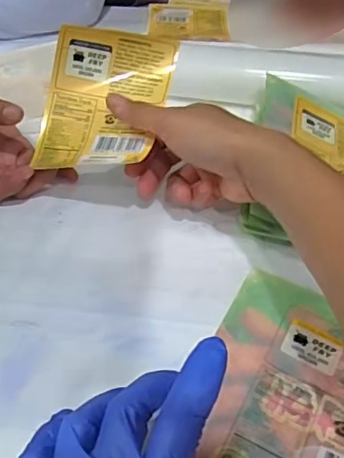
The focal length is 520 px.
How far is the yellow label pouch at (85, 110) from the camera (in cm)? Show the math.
Opposite edges: (102, 28), (72, 167)
Actual size ≈ 11.8 cm
Apparent size = sqrt((102 - 72)^2 + (167 - 28)^2) = 142 px
Distance = focal length * actual size / apparent size = 520 * 11.8 / 142 = 43.2 cm
